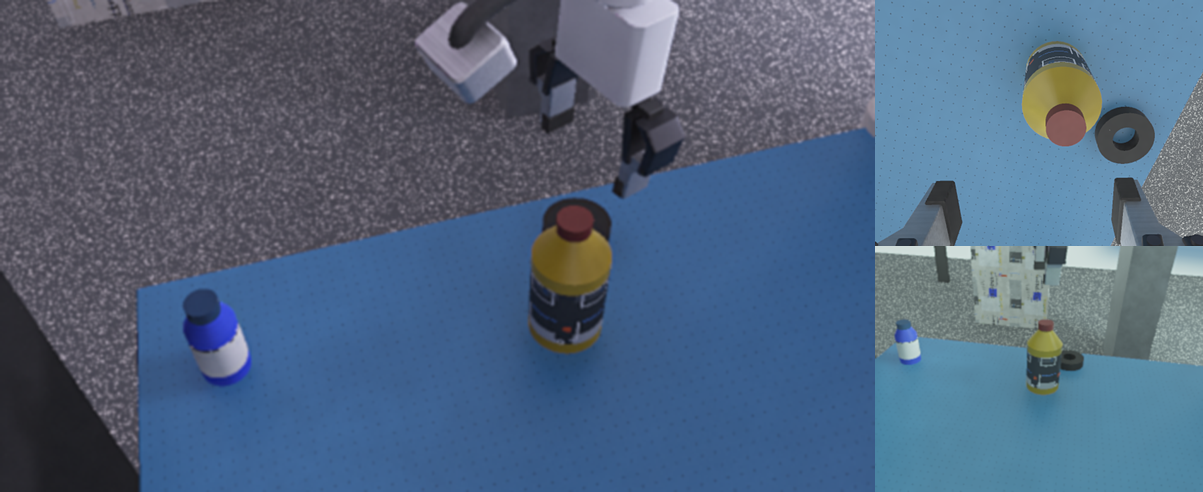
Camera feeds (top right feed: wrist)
Estimate how far from the lens the bottle seen at (1060,94) is. Give it in centimeters. Just the number.
25
Estimate how far from the lens the surface at (1155,68) is. Give it in centimeters. Just the number.
36
Estimate how far from the lens the surface at (1182,157) is. Give it in centimeters. Just the number.
126
